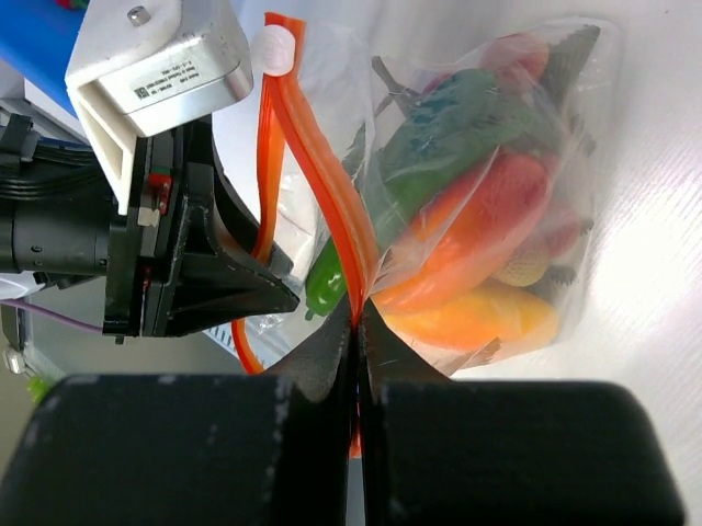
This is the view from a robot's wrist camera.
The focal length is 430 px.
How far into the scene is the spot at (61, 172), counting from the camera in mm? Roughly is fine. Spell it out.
one hundred seventy-five millimetres
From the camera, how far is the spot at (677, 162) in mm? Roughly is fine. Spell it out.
two hundred sixty-nine millimetres
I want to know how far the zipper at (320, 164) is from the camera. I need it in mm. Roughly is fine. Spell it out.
one hundred thirty-four millimetres
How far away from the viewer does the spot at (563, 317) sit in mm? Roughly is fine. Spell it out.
three hundred thirty-nine millimetres
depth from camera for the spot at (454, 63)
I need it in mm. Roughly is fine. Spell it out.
three hundred nineteen millimetres
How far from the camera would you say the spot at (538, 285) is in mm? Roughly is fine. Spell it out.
three hundred five millimetres
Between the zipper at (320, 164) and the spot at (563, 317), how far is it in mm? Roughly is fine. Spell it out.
two hundred eighty-three millimetres
